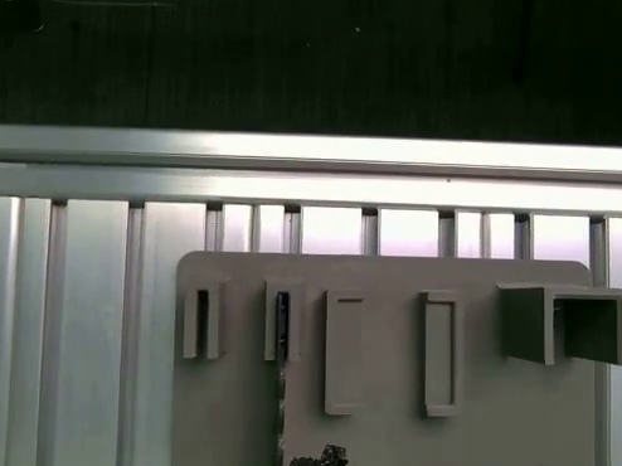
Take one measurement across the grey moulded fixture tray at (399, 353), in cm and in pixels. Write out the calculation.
True span ≈ 21.0 cm
Edge pixels: (172, 400), (597, 412)
Apparent span = √((597 − 172)² + (412 − 400)²) = 425 px
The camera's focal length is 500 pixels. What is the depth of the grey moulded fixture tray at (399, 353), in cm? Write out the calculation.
Depth = focal length × true span / apparent span = 500 × 21.0 / 425 = 24.7 cm
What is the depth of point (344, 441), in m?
0.241
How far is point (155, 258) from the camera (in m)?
0.251
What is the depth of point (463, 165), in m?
0.257
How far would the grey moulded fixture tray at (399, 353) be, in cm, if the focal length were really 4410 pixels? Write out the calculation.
Depth = focal length × true span / apparent span = 4410 × 21.0 / 425 = 217.9 cm
